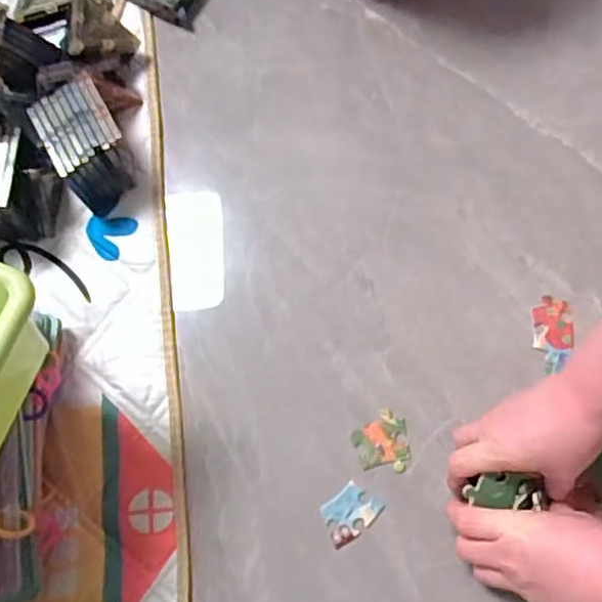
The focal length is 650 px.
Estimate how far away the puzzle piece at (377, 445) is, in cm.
53.6
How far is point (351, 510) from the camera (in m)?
0.518
